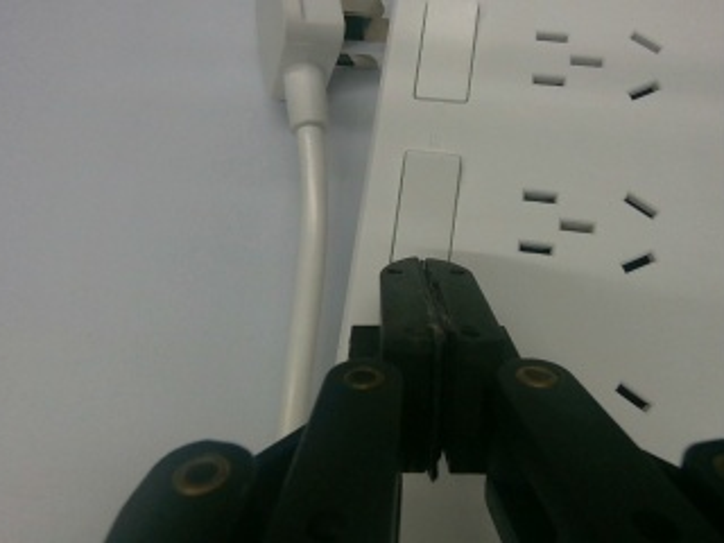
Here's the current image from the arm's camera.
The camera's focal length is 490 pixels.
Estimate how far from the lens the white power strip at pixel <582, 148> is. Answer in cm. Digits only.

11.5

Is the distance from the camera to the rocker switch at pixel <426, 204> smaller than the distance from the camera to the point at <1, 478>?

Yes

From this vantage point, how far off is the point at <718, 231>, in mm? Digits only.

108

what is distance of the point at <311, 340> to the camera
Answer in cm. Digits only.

12.3

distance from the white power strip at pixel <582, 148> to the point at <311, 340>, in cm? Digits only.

8.1

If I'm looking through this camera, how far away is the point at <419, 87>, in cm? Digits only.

12.4

